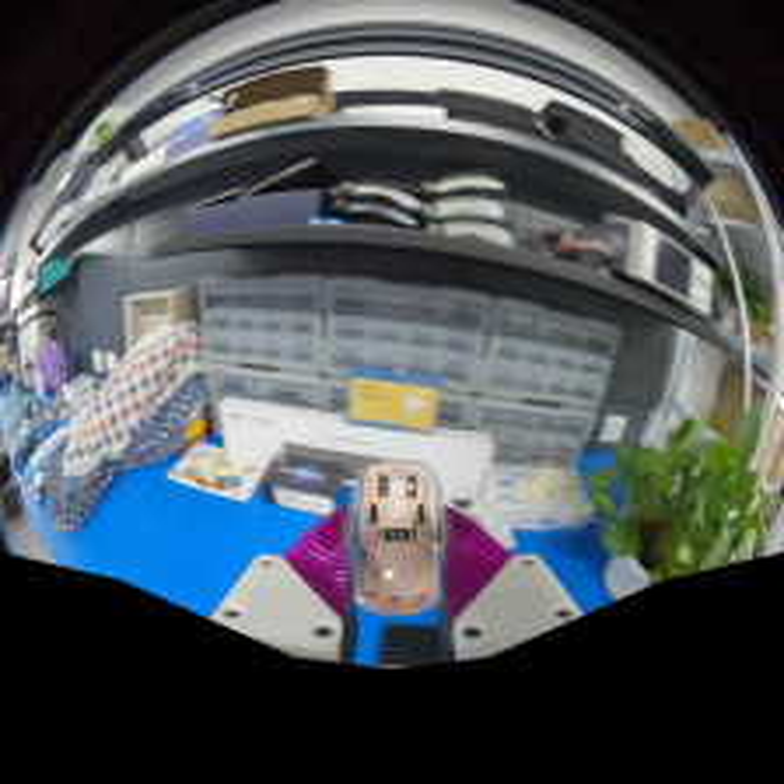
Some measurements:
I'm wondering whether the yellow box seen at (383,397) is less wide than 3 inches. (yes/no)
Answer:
no
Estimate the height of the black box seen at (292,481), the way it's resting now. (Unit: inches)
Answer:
about 2 inches
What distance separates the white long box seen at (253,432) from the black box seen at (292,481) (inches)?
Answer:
about 6 inches
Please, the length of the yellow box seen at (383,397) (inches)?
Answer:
about 6 inches
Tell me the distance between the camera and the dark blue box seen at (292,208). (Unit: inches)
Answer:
about 15 inches
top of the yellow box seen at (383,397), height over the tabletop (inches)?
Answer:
about 9 inches
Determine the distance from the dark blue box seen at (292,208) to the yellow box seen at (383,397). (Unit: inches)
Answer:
about 14 inches
